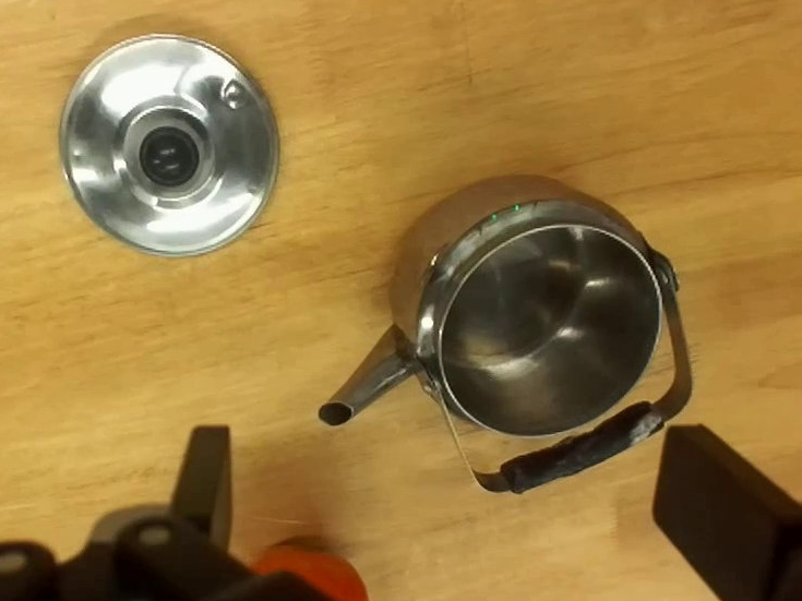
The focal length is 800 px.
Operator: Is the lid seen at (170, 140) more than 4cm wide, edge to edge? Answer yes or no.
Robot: yes
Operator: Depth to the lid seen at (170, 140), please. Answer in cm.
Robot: 33.2cm
